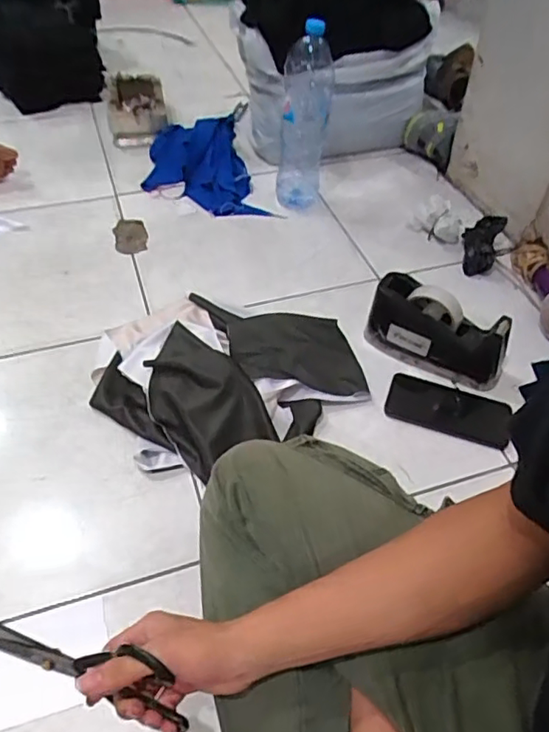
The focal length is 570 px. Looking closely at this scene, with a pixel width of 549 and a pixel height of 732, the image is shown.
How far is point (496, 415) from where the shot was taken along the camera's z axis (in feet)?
2.642

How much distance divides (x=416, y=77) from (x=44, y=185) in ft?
2.597

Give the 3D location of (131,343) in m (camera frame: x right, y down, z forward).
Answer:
(-0.211, -0.033, 0.846)

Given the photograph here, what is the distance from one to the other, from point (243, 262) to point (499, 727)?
78.3 cm

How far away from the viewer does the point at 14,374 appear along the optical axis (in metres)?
0.834

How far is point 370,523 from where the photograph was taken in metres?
0.547

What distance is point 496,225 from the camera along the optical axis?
1.030 metres

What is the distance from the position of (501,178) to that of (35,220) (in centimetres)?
87.9

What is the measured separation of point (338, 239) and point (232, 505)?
0.658m

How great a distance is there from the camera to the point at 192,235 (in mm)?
1062

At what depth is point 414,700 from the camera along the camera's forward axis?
1.488ft

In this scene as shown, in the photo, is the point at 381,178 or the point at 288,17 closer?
the point at 288,17

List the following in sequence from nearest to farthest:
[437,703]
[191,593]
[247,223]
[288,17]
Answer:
[437,703] < [191,593] < [288,17] < [247,223]

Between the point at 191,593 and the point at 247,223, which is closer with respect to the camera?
the point at 191,593

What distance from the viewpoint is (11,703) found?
555 mm

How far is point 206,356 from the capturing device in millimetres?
764

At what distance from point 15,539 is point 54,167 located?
800mm

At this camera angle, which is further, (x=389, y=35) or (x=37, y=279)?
(x=389, y=35)

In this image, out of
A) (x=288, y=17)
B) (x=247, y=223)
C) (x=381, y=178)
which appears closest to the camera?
(x=288, y=17)

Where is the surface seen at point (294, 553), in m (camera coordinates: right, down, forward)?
(0.018, 0.171, 0.524)

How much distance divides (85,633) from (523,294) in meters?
0.827

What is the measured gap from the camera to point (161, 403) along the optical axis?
737 mm

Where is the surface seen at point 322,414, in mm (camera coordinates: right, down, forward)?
(66, 66, 783)
